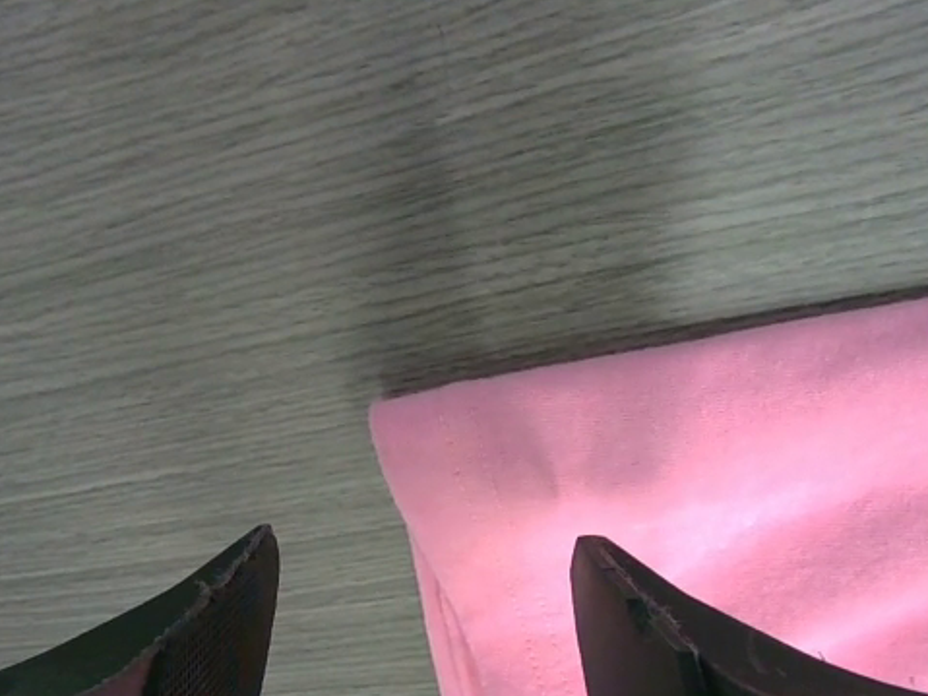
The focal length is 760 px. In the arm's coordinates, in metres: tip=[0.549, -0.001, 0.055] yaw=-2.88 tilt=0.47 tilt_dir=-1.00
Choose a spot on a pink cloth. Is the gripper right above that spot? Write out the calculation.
Pink cloth: at (843, 481)
Spot straight below the gripper: (450, 477)
Gap right in the picture ≈ 0.086 m
Gap up in the picture ≈ 0.004 m
Picture right, in the arm's axes = (cos(yaw), sin(yaw)) = (cos(-2.88), sin(-2.88)) = (-0.966, -0.259)
Picture up, in the arm's axes = (-sin(yaw), cos(yaw)) = (0.259, -0.966)
Move = gap right * picture right + gap up * picture up = 0.086 * (-0.966, -0.259) + 0.004 * (0.259, -0.966) = (-0.082, -0.026) m
Target = tip + move = (0.549, -0.001) + (-0.082, -0.026) = (0.467, -0.027) m
Distance to move = sqrt((-0.082)^2 + (-0.026)^2) = 0.086 m
Lined up (within 0.02 m)? 0.086 >= 0.02, so no
